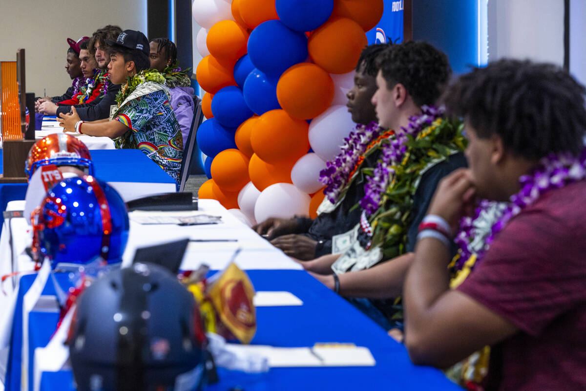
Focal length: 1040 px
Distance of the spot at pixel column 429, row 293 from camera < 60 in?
No.

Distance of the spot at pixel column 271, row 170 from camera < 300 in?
Yes.

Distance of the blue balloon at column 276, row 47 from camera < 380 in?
Yes.

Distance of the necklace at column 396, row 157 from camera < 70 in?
No.

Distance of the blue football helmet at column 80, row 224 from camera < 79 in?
No.

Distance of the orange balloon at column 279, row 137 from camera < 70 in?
No.

